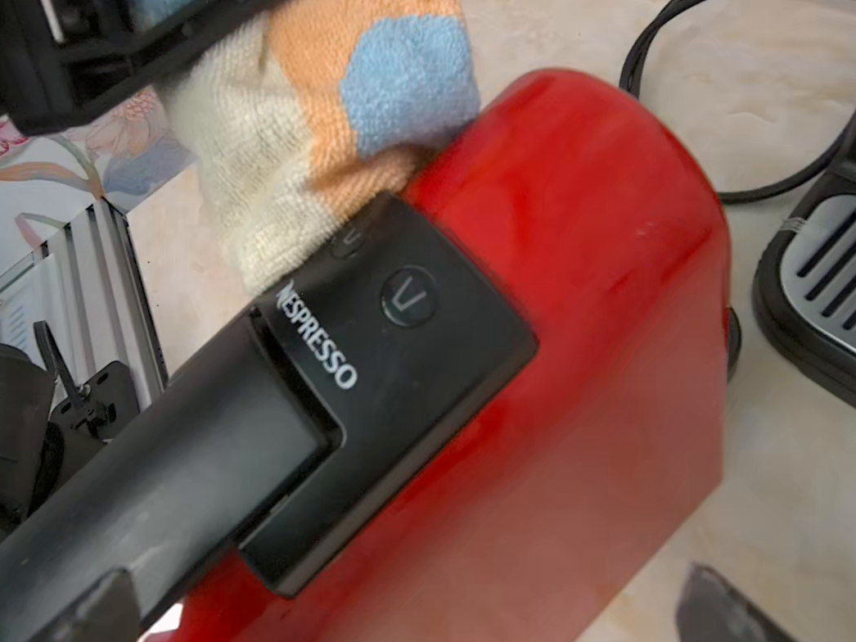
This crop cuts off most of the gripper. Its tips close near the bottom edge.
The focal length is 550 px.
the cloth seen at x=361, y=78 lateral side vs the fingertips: Left
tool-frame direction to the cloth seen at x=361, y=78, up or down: Up
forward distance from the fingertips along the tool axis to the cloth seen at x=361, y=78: 7 centimetres
